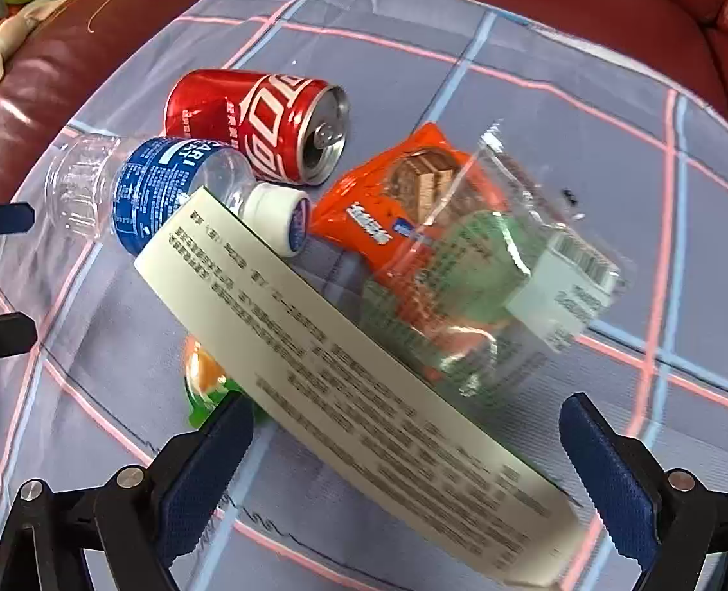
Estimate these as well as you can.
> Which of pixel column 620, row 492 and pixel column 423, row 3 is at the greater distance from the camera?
Pixel column 423, row 3
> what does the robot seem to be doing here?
picking up the long box
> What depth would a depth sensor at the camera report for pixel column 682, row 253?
17.9 cm
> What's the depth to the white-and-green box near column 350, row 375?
9.6 cm
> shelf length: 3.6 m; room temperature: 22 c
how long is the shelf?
the shelf is 3.6 m long.
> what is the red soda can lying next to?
it's lying next to a clear plastic bottle with a blue label.
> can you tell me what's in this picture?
a gripper is over a checked cloth holding a long pale box, a red soda can, a plastic bottle and some packaged items.
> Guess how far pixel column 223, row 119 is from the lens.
17.5 cm
